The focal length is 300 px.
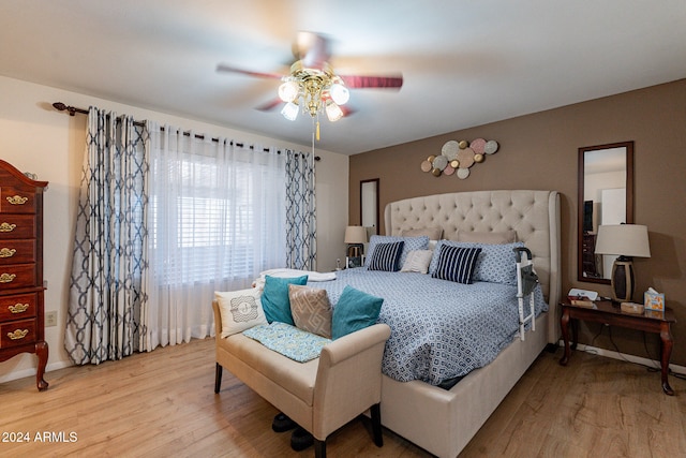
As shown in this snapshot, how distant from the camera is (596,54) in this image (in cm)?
214

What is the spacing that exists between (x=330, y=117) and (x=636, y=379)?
330 centimetres

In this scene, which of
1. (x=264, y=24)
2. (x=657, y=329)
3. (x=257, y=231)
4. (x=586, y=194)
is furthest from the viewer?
(x=257, y=231)

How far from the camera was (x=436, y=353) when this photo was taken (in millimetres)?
1632

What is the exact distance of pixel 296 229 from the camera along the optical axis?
4363 millimetres

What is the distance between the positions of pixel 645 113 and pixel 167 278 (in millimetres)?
4871

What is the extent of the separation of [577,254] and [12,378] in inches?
205

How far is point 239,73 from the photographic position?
8.03ft

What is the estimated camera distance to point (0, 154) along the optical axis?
2.50 metres

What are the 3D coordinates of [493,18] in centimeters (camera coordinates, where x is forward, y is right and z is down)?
(178, 88, -123)

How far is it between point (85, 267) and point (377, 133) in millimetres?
3482

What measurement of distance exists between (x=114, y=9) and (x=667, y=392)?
4.49 metres

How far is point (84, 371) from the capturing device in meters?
2.68

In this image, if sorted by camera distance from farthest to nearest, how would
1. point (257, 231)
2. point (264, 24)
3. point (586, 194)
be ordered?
point (257, 231) > point (586, 194) > point (264, 24)

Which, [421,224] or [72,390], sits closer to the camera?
[72,390]

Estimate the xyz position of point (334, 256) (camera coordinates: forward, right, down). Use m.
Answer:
(5.09, -0.14, 0.47)

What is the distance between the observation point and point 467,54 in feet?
7.03

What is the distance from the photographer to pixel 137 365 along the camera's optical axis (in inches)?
110

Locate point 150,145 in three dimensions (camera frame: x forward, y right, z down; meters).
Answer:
(3.13, -1.99, -0.87)

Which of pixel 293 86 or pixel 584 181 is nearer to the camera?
pixel 293 86

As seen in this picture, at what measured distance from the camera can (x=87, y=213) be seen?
2.78 meters

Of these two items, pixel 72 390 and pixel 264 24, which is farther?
pixel 72 390

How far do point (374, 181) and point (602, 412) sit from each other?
370 cm
